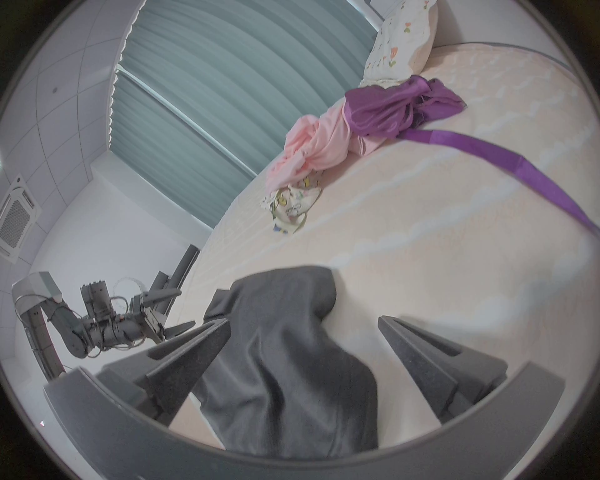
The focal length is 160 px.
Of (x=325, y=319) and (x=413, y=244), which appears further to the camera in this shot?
(x=325, y=319)

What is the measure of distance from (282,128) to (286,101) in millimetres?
253

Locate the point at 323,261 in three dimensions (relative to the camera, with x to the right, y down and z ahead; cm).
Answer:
(2.7, 2.3, 17.9)

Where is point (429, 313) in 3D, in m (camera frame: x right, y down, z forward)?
(0.081, 0.045, 0.079)

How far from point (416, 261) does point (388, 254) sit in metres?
0.024

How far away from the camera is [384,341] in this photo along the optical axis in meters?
0.090

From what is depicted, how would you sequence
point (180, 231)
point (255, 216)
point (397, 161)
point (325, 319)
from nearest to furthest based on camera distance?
point (325, 319)
point (397, 161)
point (255, 216)
point (180, 231)

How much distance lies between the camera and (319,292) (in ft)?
0.444

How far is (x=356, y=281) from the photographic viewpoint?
0.440 ft

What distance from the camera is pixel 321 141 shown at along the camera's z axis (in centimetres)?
22.6

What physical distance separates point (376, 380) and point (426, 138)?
0.812 ft

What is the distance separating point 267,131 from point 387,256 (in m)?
1.695

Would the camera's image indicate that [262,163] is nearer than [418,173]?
No

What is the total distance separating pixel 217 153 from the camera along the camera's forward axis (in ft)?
5.267

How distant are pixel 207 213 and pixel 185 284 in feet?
5.847

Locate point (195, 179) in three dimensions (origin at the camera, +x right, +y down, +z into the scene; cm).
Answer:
(-143.5, -84.7, 192.3)

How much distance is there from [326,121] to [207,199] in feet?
8.132

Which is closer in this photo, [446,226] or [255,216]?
[446,226]

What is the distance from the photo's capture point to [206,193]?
2116mm

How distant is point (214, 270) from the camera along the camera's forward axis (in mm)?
553

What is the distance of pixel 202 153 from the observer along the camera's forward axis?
5.285 ft

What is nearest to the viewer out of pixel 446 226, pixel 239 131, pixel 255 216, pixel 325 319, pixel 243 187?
pixel 446 226

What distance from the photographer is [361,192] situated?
7.74 inches
